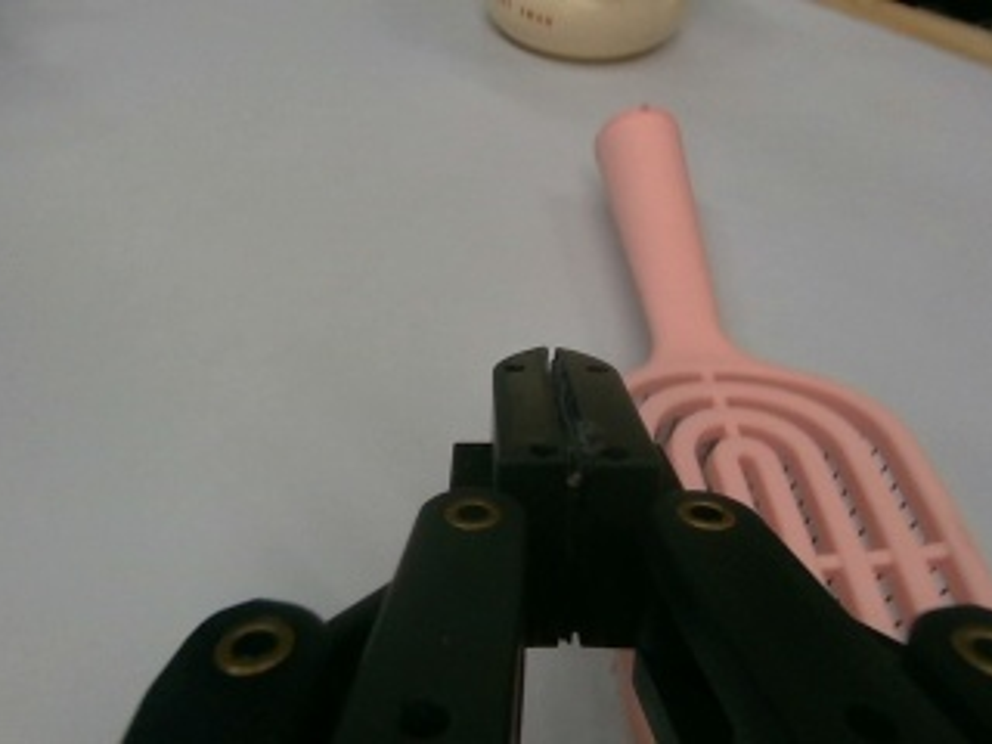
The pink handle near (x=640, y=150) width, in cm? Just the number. 2.2
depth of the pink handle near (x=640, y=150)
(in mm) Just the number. 224
